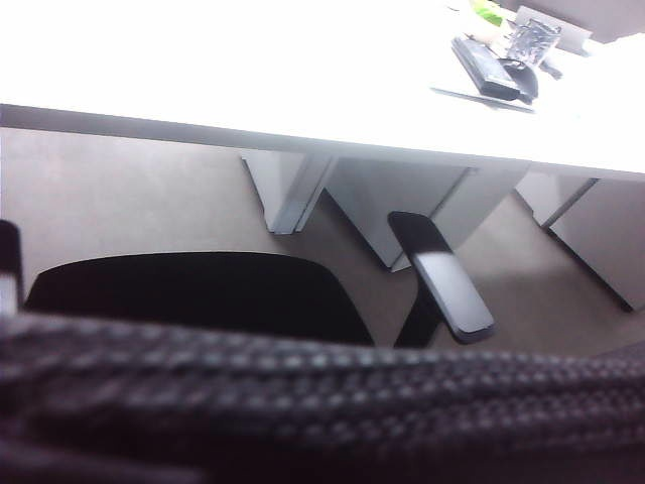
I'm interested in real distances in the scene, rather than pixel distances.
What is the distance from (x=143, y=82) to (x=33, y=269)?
2.847 feet

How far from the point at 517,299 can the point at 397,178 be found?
2.446 feet

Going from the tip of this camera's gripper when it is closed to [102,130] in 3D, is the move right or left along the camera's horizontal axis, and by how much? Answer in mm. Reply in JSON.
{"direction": "left", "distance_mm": 202}

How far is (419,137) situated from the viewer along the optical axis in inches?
25.17

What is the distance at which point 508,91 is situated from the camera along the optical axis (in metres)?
0.836

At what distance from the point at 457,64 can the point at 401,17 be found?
0.562 feet

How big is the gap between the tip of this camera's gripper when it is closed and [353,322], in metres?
0.678

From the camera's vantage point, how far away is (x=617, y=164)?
90.6 cm

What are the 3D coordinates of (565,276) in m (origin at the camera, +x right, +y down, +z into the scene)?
(1.066, 0.153, 2.088)

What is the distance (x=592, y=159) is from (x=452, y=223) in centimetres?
62.9

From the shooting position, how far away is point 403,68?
79.4cm

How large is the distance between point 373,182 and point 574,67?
0.683 meters

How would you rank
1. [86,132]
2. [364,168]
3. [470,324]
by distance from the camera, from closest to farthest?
[86,132] → [470,324] → [364,168]

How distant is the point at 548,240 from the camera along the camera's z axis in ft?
7.384

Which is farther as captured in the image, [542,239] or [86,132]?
[542,239]

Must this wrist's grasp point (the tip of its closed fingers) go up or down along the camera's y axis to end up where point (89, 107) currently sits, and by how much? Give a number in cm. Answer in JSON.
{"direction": "up", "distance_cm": 16.0}

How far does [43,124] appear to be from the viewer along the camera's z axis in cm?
40.0

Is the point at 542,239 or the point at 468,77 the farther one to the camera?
the point at 542,239

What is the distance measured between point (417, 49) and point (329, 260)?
2.656ft

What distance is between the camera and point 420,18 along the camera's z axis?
104.4 cm

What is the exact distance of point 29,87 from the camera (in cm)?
39.9

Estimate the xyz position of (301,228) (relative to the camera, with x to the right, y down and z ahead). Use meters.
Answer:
(-0.100, -0.050, 1.554)

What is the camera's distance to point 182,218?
1.412m

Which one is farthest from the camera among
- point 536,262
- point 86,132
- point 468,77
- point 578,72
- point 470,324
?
point 536,262

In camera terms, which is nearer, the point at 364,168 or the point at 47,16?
the point at 47,16

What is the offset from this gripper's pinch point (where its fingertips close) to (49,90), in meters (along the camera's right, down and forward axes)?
(-0.240, -0.173, 0.312)

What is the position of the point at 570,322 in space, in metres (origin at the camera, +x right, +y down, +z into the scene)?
(0.976, 0.322, 1.873)
